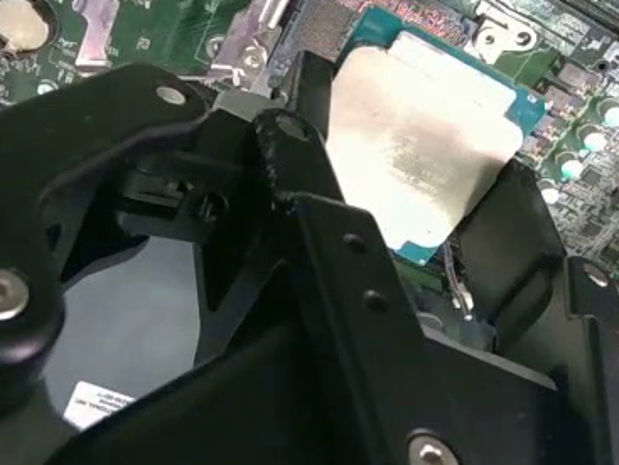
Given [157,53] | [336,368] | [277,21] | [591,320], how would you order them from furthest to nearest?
1. [157,53]
2. [277,21]
3. [591,320]
4. [336,368]

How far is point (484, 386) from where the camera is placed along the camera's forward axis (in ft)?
0.284

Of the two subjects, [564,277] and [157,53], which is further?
[157,53]

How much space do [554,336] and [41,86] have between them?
0.717 ft

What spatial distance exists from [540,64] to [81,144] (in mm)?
193

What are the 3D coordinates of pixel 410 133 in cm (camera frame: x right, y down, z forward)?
(2.2, -2.1, 13.9)

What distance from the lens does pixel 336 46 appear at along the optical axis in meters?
0.235

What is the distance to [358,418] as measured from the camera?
0.065 meters

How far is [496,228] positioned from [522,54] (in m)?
0.118

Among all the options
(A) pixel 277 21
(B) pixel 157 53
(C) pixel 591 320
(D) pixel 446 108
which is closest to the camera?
(C) pixel 591 320

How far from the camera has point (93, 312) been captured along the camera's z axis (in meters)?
0.220

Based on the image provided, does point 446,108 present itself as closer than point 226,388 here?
No

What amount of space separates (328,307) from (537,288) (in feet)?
0.199

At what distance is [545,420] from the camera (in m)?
0.086

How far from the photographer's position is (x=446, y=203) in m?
0.149

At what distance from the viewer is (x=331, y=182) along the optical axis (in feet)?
0.329

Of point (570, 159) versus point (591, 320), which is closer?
point (591, 320)

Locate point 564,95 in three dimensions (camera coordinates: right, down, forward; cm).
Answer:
(9.3, -5.0, 23.4)

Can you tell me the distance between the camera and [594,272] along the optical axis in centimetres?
11.9

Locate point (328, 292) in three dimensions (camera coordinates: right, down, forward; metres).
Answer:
(0.002, 0.007, 0.077)

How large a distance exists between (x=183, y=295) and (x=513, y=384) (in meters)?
0.168

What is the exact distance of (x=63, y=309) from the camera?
0.067m
